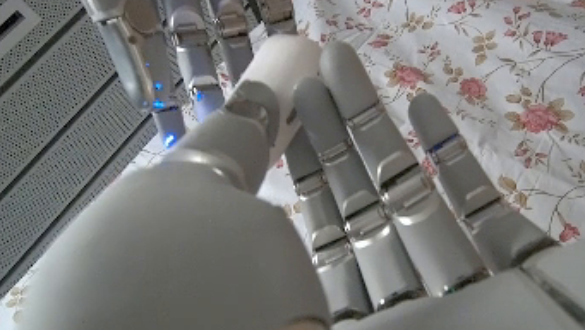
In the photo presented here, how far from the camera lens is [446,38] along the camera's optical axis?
0.749 metres

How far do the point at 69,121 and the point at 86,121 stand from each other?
5.1 centimetres

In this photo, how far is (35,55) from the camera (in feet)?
4.307

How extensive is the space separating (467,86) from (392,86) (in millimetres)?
139

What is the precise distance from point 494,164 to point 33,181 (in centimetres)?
143.8

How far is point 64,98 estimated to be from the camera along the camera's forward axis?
1399 mm

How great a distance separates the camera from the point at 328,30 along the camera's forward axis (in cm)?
84.9

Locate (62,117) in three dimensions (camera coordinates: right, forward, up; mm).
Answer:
(-736, 1414, 133)

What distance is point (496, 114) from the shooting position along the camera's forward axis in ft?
2.045

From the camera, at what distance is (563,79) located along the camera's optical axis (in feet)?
1.977

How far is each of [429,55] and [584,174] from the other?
1.151ft

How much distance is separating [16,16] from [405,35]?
110.2 cm

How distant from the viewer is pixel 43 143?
4.591ft

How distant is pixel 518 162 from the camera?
0.555m

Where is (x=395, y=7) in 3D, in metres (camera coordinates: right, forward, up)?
(0.230, 0.844, 0.314)

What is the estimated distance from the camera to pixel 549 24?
655 mm

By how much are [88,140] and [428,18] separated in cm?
122.2

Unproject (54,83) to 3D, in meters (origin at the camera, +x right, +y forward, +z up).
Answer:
(-0.731, 1.367, 0.226)
